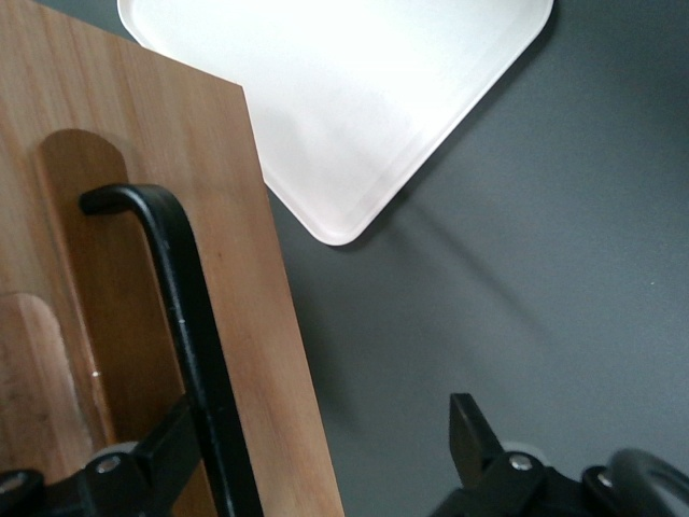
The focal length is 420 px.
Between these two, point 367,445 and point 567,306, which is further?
point 367,445

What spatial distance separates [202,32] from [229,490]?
43.4 centimetres

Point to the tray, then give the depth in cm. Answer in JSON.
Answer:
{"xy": [345, 96], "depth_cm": 36.0}

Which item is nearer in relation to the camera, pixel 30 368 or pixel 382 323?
pixel 30 368

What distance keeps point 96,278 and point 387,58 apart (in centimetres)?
29.5

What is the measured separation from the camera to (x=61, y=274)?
116mm

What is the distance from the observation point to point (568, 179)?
0.300 meters

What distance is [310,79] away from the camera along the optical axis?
37.1 centimetres

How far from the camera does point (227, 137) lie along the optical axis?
195 mm

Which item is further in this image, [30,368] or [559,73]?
[559,73]

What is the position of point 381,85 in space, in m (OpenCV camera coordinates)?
(0.026, -0.144, 0.345)

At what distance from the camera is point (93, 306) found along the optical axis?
120mm

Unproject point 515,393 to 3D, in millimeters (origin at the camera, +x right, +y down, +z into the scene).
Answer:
(136, 111, 340)

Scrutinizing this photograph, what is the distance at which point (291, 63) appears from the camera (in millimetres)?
377

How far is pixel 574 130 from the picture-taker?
11.55 inches

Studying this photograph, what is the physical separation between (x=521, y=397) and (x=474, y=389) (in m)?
0.038

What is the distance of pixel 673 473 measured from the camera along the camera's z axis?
8.8 centimetres

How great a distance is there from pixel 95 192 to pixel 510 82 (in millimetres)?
290
